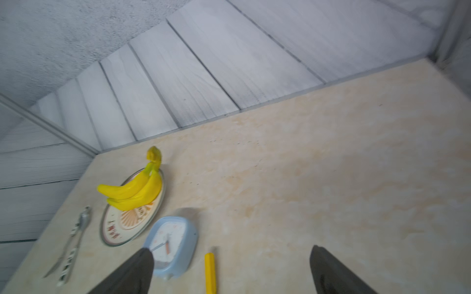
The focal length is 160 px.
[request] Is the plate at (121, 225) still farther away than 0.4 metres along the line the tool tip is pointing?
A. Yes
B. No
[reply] B
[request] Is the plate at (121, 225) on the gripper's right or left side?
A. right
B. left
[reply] B
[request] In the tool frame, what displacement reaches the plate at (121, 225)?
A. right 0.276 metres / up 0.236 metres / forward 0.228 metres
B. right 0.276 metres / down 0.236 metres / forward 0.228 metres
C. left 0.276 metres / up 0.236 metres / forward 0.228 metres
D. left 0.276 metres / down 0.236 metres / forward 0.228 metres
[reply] D
